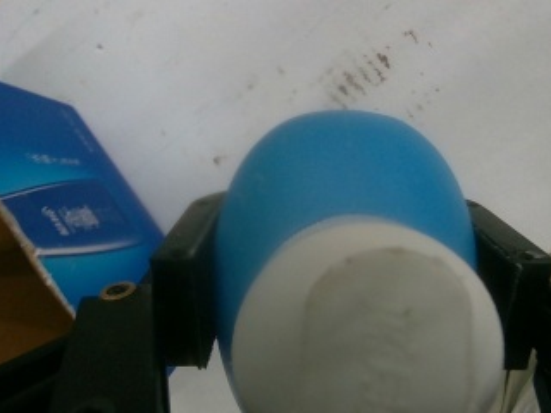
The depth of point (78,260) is 9.5 inches.
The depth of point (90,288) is 9.2 inches.
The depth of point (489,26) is 12.8 inches.
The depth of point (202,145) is 14.2 inches.
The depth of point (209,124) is 14.1 inches.
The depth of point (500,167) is 13.2 inches.
